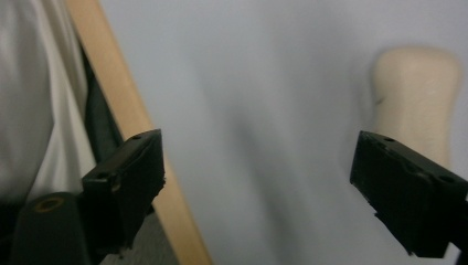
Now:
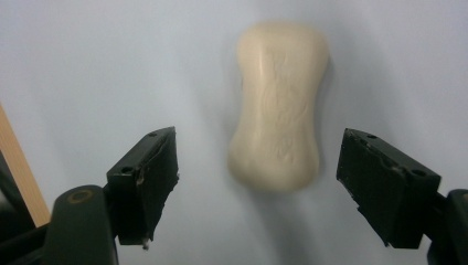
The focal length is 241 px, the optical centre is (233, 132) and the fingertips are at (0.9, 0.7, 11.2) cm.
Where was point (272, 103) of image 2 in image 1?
[418, 118]
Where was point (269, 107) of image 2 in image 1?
[415, 122]
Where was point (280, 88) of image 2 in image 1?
[426, 106]
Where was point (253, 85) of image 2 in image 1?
[399, 102]
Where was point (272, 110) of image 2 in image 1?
[417, 125]
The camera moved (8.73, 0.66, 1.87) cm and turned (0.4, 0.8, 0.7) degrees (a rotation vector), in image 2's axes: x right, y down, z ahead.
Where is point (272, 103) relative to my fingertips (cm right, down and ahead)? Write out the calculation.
In image 1: (418, 118)
Lens distortion: small
With the camera's turn undone = (418, 118) rotated by (-0.4, -0.8, -0.7) degrees = (412, 118)
Parallax in x = 412 − 272 = 140 px
Pixels from centre = 412 − 233 = 179 px
Depth = (focal length × move right − pixels from centre × move ahead) / parallax = (241 × 8.73 − 179 × 1.87) / 140 = (2103.93 − 334.73) / 140 = 1769.2 / 140 = 12.6 cm
Right of the camera = (x − centre x) × depth / focal length = (272 − 233) × 12.6 / 241 = 2.0 cm
Down from the camera = (y − centre y) × depth / focal length = (103 − 132) × 12.6 / 241 = -1.5 cm
Offset = (right, down, depth) − fingertips = (2.0, -1.5, 12.6) − (0.9, 0.7, 11.2) = (1.1, -2.2, 1.4) cm
Would closing now pinch that exact spot? no
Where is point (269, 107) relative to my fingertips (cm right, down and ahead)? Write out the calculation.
In image 1: (415, 122)
Lens distortion: small
With the camera's turn undone = (415, 122) rotated by (-0.4, -0.8, -0.7) degrees = (410, 122)
Parallax in x = 410 − 269 = 141 px
Pixels from centre = 410 − 233 = 177 px
Depth = (focal length × move right − pixels from centre × move ahead) / parallax = (241 × 8.73 − 177 × 1.87) / 141 = (2103.93 − 330.99) / 141 = 1772.94 / 141 = 12.6 cm
Right of the camera = (x − centre x) × depth / focal length = (269 − 233) × 12.6 / 241 = 1.9 cm
Down from the camera = (y − centre y) × depth / focal length = (107 − 132) × 12.6 / 241 = -1.3 cm
Offset = (right, down, depth) − fingertips = (1.9, -1.3, 12.6) − (0.9, 0.7, 11.2) = (1.0, -2.0, 1.4) cm
Would closing now pinch that exact spot? no
